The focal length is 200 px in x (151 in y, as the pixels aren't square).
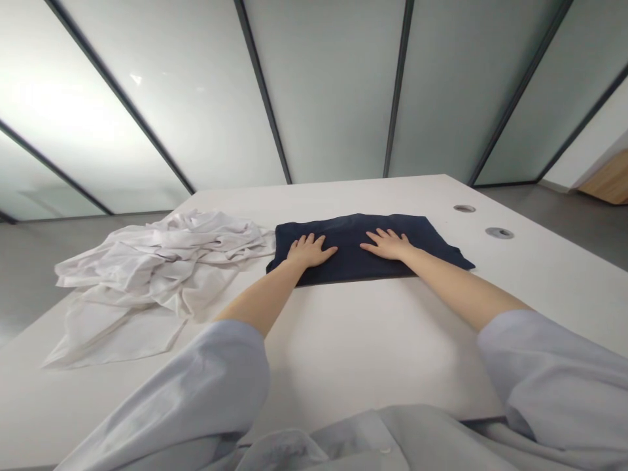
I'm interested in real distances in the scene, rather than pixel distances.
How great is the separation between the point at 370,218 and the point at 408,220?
11.5 cm

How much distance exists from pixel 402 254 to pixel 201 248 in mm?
449

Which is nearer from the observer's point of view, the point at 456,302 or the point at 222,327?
the point at 222,327

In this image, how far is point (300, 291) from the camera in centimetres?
43.9

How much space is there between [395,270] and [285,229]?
0.333 metres

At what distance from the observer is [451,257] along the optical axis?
17.39 inches

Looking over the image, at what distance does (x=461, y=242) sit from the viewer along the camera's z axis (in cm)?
49.0

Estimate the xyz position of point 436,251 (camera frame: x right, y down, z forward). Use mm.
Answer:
(301, 53, 464)

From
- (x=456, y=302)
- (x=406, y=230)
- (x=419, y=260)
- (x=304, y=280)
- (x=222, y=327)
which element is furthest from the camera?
(x=406, y=230)

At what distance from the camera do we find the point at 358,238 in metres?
0.543

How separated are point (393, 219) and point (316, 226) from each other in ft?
0.794

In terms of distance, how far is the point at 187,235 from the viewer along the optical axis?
1.513 feet

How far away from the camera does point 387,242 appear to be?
48.8 cm

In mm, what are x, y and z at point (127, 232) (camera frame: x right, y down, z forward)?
(-434, -10, 534)

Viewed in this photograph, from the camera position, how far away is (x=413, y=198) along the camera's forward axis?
76.8cm

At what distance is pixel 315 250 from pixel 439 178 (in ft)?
2.905

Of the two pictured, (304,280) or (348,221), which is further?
(348,221)

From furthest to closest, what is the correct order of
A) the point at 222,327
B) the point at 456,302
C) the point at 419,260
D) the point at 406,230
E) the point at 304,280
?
the point at 406,230 > the point at 304,280 > the point at 419,260 > the point at 456,302 > the point at 222,327

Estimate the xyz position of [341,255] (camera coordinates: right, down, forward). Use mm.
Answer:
(72, 65, 503)

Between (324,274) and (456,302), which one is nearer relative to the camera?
(456,302)

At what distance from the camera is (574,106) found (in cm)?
158.0

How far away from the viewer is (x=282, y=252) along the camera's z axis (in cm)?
52.6

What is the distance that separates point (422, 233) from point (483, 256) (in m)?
0.158
